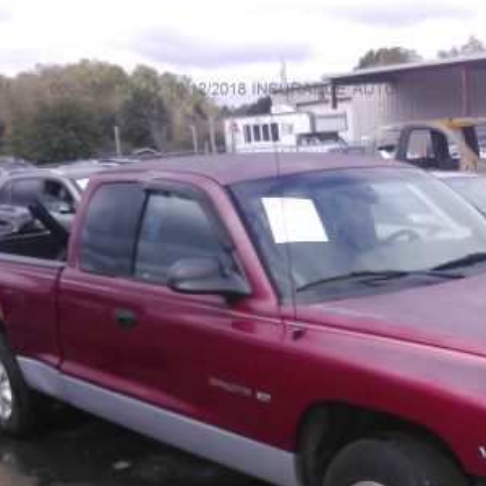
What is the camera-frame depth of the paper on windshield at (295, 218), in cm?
420.7
